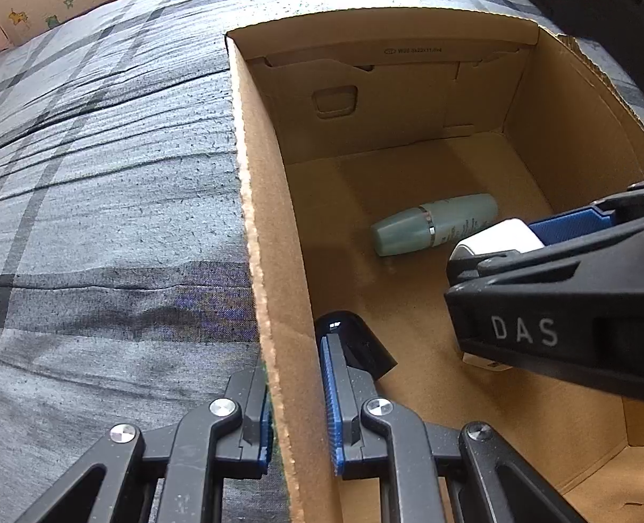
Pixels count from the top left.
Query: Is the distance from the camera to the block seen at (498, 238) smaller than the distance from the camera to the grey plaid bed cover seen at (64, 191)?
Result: yes
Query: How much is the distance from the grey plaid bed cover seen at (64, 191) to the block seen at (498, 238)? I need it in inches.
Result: approximately 14.2in
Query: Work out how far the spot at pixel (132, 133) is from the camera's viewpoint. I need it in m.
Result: approximately 0.279m
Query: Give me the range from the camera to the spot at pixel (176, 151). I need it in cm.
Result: approximately 25.7cm
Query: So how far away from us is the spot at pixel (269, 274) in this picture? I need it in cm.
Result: approximately 8.6cm
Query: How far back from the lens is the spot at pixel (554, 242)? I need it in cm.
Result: approximately 13.7cm
